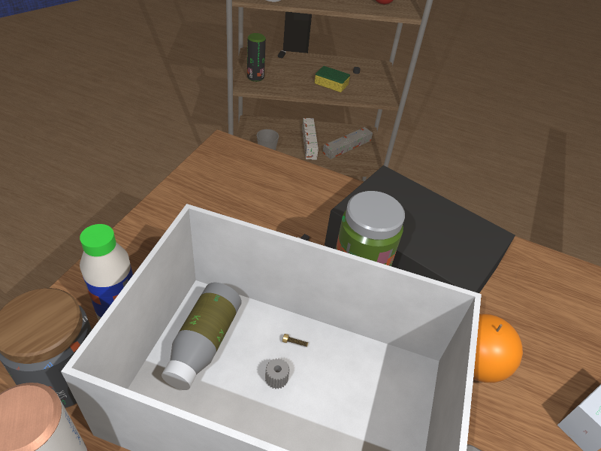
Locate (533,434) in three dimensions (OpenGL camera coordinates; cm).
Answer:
(23.2, -20.8, -50.0)

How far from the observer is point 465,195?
83.23 inches

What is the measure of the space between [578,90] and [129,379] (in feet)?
10.043

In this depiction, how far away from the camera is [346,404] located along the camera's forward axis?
0.503m

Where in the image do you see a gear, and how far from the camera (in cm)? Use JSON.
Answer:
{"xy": [277, 373], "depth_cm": 49.8}

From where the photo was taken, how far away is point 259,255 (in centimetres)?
52.4

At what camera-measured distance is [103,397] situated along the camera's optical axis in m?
0.386

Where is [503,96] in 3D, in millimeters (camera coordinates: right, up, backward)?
(1098, 696, -2722)

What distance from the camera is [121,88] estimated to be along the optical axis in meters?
2.449

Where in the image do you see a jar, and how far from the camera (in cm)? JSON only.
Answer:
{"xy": [42, 337], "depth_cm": 41.8}

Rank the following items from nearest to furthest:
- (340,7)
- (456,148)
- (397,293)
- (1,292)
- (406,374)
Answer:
1. (397,293)
2. (406,374)
3. (340,7)
4. (1,292)
5. (456,148)

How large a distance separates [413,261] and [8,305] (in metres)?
0.402

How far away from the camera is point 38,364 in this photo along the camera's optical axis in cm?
41.9

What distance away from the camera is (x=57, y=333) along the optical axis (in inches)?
16.62

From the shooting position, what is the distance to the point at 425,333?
0.522 meters

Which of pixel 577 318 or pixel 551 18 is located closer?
pixel 577 318

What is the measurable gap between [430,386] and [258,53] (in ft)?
3.941

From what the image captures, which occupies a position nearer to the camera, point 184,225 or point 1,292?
point 184,225

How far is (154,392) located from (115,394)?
0.127 metres
